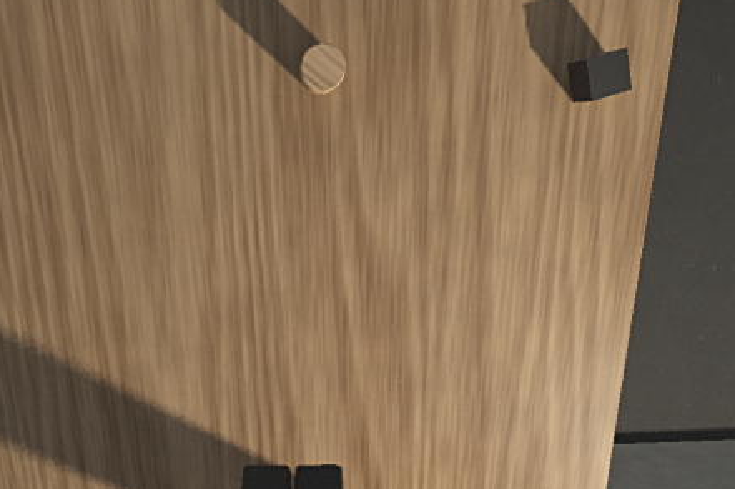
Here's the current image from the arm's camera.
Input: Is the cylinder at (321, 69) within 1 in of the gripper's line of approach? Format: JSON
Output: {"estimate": true}
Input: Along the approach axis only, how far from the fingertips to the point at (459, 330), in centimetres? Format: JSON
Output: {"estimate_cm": 24.8}
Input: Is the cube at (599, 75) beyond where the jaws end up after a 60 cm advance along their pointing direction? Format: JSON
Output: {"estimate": false}
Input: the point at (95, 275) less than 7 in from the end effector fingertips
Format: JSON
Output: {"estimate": false}
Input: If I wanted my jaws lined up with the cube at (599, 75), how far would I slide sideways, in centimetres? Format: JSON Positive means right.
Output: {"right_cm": 18.9}
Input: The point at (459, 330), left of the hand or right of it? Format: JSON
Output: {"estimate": "right"}
